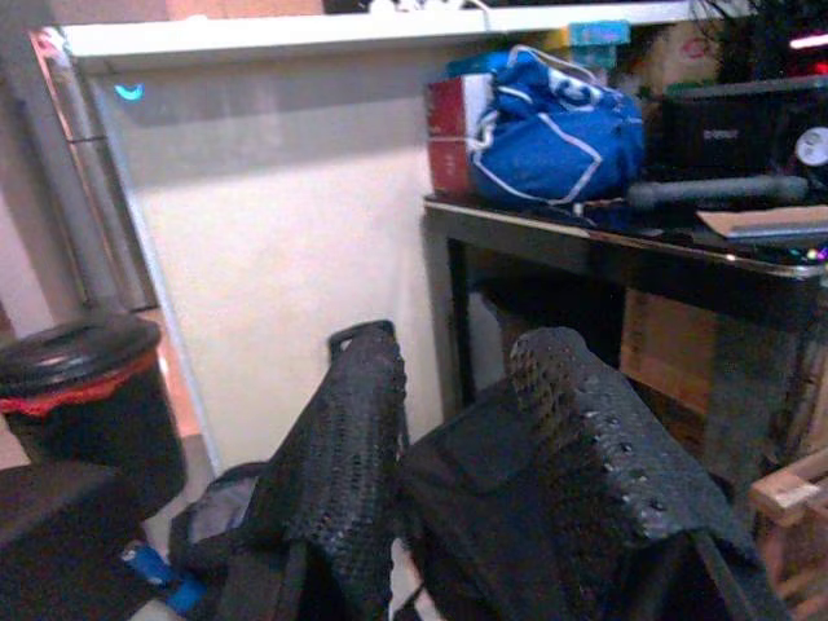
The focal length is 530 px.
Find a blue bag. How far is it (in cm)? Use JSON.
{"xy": [559, 141], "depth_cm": 75.0}
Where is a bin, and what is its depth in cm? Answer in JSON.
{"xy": [82, 382], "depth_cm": 99.5}
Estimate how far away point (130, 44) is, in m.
0.627
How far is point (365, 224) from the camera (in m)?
0.994
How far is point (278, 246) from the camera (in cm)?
93.6
